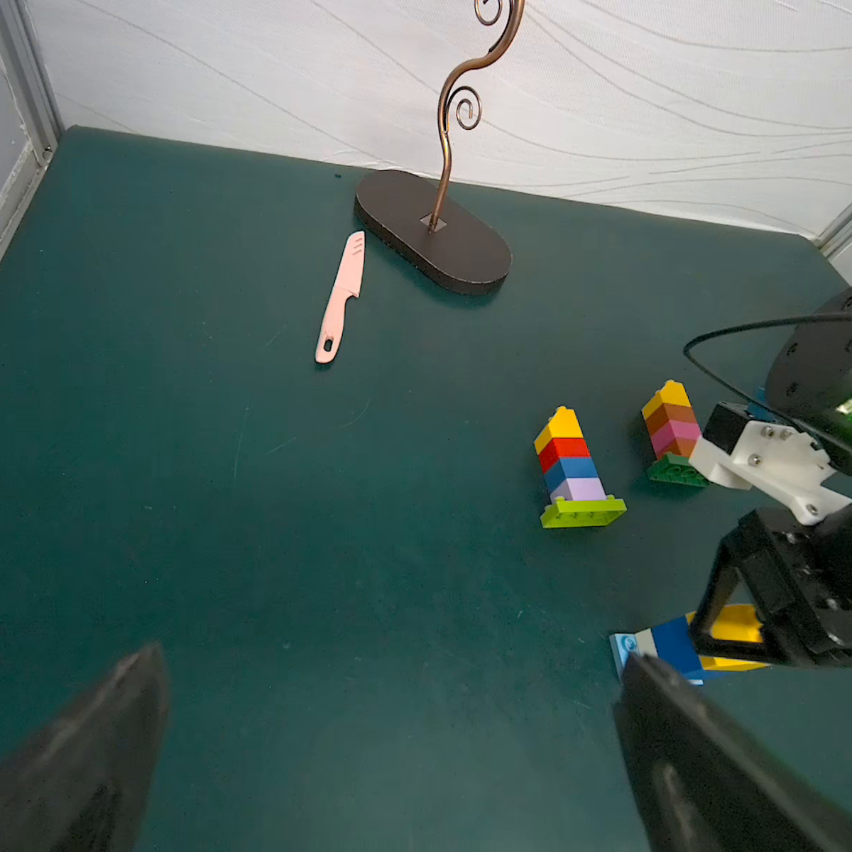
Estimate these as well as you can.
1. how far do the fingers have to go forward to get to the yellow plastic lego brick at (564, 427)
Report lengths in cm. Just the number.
31.6
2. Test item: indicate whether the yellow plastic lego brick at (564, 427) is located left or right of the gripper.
right
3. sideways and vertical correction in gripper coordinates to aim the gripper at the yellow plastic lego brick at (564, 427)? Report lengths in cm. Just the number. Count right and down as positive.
15.5, 11.7
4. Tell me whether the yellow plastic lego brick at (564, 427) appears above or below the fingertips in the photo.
above
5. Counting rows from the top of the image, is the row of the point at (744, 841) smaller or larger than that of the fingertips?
larger
